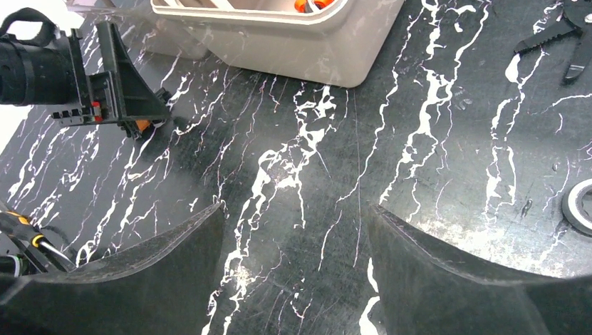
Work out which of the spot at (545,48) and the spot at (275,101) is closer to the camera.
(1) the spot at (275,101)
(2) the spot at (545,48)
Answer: 2
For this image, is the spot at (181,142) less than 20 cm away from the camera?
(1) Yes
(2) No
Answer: 2
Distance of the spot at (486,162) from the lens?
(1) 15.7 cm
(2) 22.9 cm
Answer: 2
